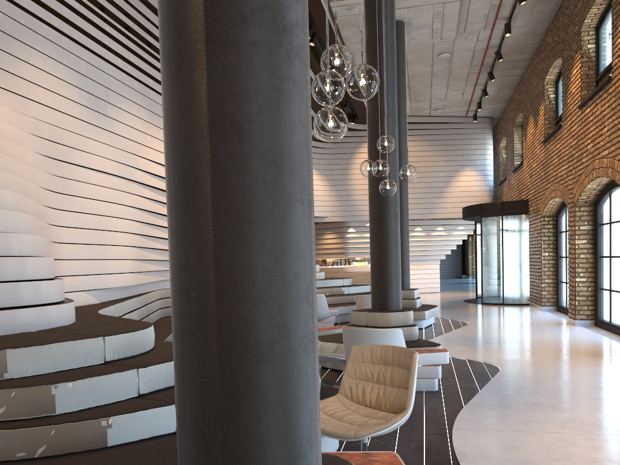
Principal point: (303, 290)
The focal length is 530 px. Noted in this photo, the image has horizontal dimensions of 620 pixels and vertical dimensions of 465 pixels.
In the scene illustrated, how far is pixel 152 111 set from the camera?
25.7ft

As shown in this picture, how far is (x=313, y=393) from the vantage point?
1.33 metres

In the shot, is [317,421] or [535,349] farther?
[535,349]

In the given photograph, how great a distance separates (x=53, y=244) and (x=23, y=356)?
110 inches

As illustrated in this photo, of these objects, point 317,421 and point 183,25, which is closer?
point 183,25

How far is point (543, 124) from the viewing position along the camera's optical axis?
12.1 metres

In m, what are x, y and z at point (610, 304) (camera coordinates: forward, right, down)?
(9.03, 5.19, 0.24)

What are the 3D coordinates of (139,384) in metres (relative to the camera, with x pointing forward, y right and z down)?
(3.21, -0.99, 0.57)

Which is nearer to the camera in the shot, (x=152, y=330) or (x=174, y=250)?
(x=174, y=250)

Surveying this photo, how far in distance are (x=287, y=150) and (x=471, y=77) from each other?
587 inches

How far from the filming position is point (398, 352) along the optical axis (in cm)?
347

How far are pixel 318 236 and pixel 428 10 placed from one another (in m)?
10.5

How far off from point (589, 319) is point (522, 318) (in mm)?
1617

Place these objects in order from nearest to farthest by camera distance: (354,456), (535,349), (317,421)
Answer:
(317,421)
(354,456)
(535,349)

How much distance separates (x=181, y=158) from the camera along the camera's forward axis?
1.23 metres

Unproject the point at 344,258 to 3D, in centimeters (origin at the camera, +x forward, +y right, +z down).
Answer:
(1994, 153, -117)

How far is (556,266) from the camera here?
12.4 m

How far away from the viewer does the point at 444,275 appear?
35.1 m

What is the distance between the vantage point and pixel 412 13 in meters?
10.2

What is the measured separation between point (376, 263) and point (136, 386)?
3892mm

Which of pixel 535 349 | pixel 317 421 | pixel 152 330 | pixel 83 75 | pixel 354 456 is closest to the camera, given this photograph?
pixel 317 421

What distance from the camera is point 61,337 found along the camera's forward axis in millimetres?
3320

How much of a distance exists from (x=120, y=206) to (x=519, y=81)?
12.4 metres
